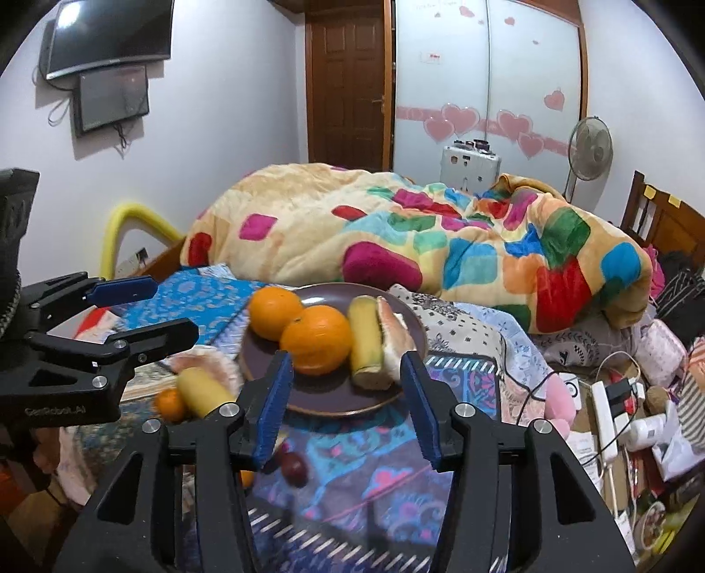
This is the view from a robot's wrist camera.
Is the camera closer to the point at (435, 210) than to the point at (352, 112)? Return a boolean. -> true
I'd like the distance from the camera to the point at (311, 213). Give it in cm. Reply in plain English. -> The point at (311, 213) sits about 64.7 cm away.
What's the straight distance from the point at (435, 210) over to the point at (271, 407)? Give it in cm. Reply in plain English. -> Approximately 88.4 cm.
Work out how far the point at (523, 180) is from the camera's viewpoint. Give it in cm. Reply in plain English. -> Roughly 79.6 cm from the viewpoint.
